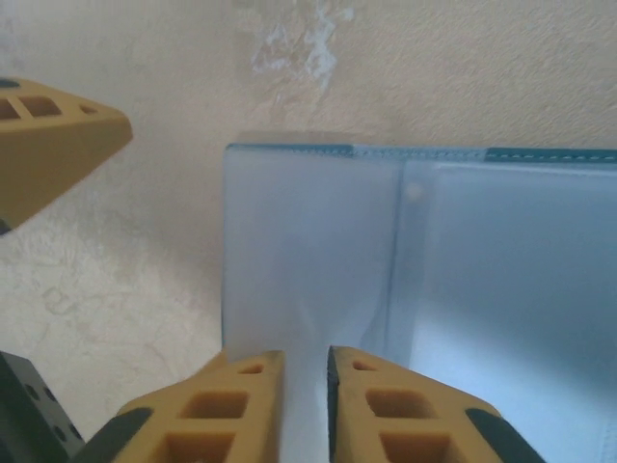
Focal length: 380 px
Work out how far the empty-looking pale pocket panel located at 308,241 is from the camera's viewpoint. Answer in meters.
It's 0.143 m away.
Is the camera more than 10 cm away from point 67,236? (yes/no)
Yes
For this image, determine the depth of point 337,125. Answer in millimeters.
Around 142 mm.
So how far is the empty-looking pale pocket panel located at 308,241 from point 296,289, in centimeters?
That's roughly 2.0 cm.
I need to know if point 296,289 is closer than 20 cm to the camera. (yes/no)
Yes
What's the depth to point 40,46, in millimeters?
I'd estimate 259 mm.
